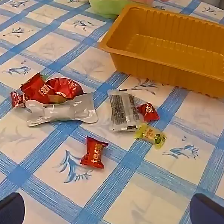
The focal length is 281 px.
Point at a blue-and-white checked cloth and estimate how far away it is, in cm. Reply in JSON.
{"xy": [152, 191], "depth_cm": 37.9}
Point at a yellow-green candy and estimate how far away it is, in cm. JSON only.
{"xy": [150, 135], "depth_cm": 43.1}
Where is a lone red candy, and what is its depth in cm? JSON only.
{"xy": [94, 153], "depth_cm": 39.9}
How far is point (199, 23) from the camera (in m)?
0.578
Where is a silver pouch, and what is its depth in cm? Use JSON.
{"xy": [61, 113], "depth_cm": 44.5}
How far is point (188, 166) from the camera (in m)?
0.406
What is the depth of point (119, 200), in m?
0.368
